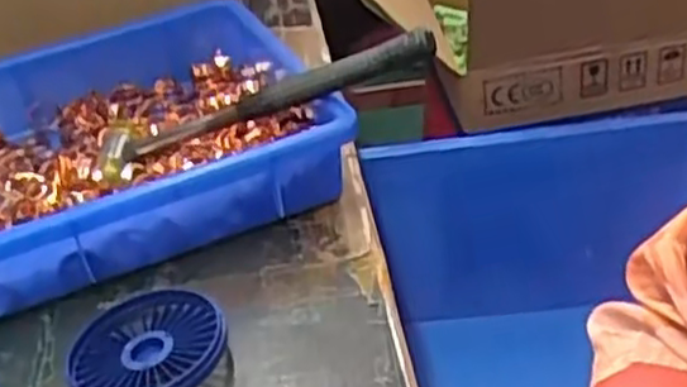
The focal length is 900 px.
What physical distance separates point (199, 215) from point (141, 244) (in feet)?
0.131

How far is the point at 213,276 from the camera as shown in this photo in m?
0.528

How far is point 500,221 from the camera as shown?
3.147 ft

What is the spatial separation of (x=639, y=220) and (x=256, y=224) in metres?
0.558

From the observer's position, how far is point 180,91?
71.6cm

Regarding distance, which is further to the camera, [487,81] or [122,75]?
[487,81]

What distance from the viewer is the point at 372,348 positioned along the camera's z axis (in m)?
0.474

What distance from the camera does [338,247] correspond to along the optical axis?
544 millimetres

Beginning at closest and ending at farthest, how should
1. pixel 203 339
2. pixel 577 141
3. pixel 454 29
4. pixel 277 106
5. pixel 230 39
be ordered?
1. pixel 203 339
2. pixel 277 106
3. pixel 230 39
4. pixel 577 141
5. pixel 454 29

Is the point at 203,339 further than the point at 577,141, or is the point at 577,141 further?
the point at 577,141

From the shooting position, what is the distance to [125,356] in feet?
1.560

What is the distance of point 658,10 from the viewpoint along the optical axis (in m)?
0.926

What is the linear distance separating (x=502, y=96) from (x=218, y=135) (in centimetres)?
44.0

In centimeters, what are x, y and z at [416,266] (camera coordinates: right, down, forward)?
(7.8, 7.8, 96.5)

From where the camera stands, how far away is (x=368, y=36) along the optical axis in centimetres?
131.0

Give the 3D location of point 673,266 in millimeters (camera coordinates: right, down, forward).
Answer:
(122, 27, 340)

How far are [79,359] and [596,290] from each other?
2.196ft

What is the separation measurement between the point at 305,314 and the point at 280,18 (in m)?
0.412

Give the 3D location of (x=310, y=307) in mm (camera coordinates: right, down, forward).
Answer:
(-19, 65, 505)

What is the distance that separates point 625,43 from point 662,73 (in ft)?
0.193

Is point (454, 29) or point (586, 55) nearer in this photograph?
point (586, 55)

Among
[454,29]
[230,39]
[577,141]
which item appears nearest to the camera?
[230,39]

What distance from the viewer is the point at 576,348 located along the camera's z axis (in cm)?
96.5
